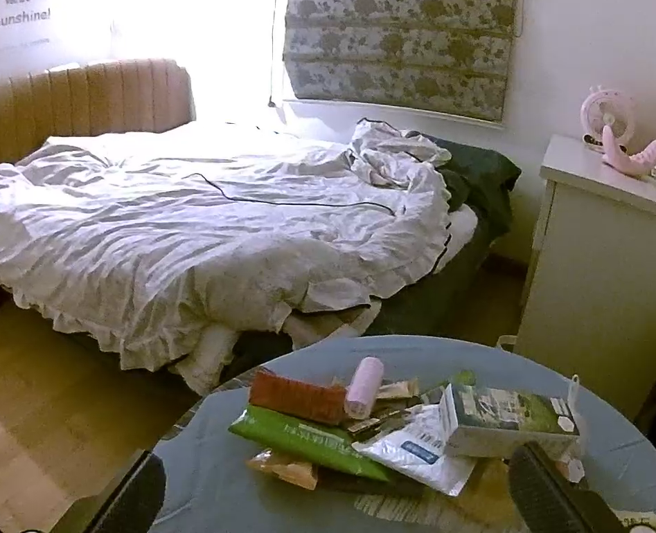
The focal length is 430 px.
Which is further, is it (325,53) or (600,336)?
(325,53)

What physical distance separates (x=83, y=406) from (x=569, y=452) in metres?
1.26

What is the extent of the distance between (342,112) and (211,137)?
0.76m

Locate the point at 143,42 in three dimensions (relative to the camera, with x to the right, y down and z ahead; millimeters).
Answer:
(-1208, -1530, 2372)

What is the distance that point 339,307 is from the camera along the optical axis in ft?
2.40

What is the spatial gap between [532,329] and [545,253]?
185 mm

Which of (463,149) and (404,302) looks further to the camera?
(463,149)

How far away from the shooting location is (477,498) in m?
0.30

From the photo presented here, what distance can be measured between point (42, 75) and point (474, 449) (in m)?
2.53

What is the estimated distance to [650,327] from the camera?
2.316ft

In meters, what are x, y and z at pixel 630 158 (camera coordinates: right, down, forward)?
(0.763, -0.309, 0.873)

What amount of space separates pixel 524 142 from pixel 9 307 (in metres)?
2.49

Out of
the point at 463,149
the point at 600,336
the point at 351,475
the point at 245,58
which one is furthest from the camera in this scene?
the point at 245,58

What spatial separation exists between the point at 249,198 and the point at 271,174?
321 millimetres

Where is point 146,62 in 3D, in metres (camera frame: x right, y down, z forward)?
(-1.148, -1.348, 2.352)

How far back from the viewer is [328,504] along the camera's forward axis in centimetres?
32.0

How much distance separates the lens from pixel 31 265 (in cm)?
113.6

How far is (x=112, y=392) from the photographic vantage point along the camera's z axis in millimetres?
1162

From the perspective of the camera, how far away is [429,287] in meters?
1.09

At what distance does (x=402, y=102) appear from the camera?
2.02 metres

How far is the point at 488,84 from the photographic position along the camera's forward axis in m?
1.78

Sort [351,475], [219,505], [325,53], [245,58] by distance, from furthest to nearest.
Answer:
[245,58] → [325,53] → [351,475] → [219,505]
